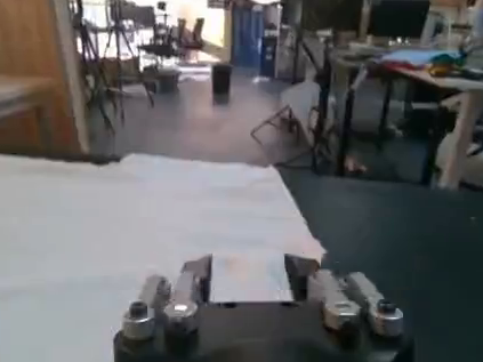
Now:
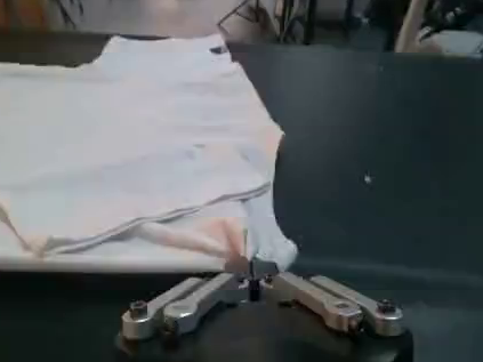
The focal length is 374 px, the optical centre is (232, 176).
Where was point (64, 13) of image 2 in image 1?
[106, 120]
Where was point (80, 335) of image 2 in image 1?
out of view
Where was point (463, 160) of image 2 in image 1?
out of view
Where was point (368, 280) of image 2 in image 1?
out of view
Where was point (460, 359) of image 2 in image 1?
out of view
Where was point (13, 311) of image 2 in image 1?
out of view
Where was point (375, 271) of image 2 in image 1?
out of view
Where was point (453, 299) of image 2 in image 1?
out of view
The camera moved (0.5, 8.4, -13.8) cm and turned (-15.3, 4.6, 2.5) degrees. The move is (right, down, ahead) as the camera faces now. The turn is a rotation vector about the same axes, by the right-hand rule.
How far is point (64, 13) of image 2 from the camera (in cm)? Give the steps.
Same point in image 1: (106, 120)
Lens distortion: small
With the camera's turn undone = (106, 120) rotated by (15.3, -4.6, -2.5) degrees = (55, 14)
Shift in x = 55 - 64 = -9 px, too small to triangulate
Depth by eye ≈ 336.9 cm
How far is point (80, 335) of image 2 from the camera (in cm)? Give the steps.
Same point in image 1: out of view, so can't triangulate
Depth by eye ≈ 21.4 cm
